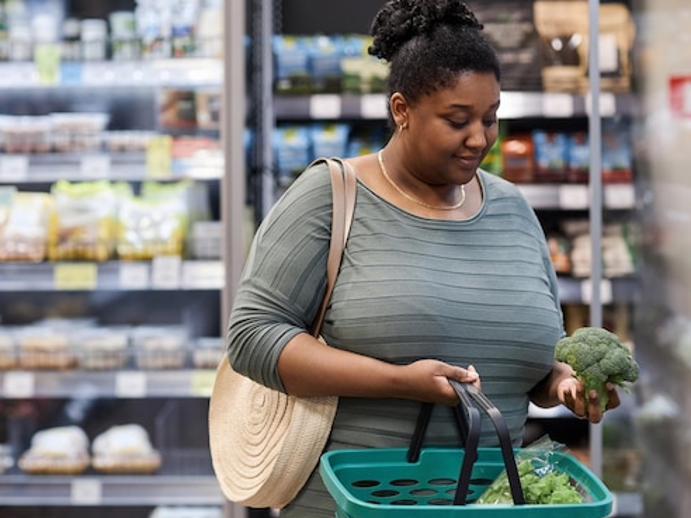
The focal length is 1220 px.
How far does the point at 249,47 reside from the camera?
385 cm

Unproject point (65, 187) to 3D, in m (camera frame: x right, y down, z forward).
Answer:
(-0.92, -0.24, 3.99)

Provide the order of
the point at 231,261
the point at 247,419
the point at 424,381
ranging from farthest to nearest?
the point at 231,261 > the point at 247,419 > the point at 424,381

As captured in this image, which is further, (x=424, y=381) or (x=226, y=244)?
(x=226, y=244)

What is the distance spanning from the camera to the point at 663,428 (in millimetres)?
4209

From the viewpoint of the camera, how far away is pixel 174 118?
388 cm

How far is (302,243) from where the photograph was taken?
1.85 metres

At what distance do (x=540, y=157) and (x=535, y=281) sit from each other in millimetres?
2093

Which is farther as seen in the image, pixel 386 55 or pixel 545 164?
pixel 545 164

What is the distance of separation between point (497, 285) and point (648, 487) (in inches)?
100

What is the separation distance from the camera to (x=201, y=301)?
4082mm

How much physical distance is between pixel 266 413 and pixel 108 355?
78.2 inches

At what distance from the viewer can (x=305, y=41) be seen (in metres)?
3.98

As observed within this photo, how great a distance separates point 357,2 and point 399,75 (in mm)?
2474

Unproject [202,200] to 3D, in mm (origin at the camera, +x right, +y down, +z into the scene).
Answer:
(-469, -194, 3996)

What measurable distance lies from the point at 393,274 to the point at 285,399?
28cm

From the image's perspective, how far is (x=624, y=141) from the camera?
161 inches

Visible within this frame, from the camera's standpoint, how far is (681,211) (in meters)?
4.08

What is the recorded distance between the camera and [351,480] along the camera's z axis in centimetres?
173

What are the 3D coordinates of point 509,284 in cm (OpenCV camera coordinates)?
(25, 4, 190)

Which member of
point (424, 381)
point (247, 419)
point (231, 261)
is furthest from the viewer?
point (231, 261)

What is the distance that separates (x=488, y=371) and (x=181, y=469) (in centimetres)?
229

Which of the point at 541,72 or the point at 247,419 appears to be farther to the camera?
the point at 541,72
